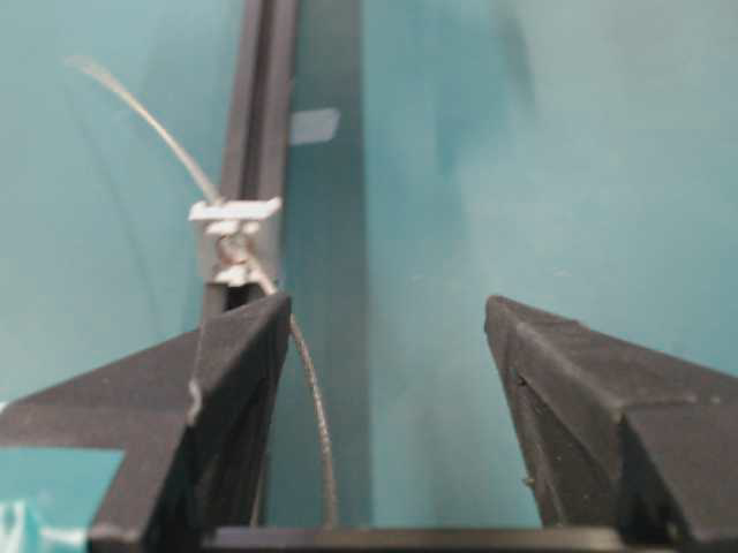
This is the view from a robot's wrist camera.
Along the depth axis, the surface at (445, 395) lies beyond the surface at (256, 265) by 3.1 cm.
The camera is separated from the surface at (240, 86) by 24.7 cm.
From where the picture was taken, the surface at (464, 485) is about 21.1 cm away.
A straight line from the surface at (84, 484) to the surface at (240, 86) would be 19.9 cm long.
